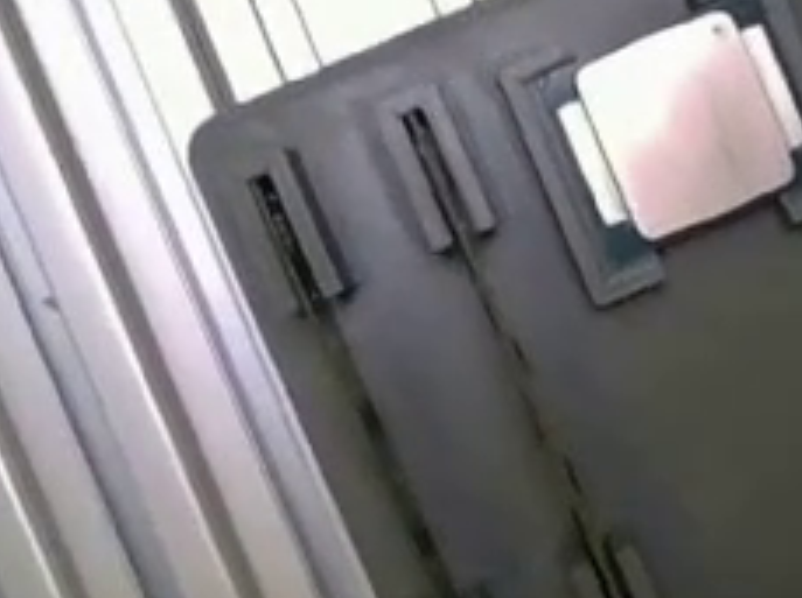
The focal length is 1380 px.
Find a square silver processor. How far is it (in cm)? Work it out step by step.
Pixel: (684, 131)
Edges: (582, 168), (786, 84)
Span in the image = sqrt((786 - 582)^2 + (168 - 84)^2) = 221 px
True span: about 4.9 cm
Distance from the camera = focal length * true span / span in the image = 1380 * 4.9 / 221 = 30.6 cm
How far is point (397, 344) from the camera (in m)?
0.321
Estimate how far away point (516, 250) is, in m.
0.318
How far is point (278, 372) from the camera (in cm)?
32.5
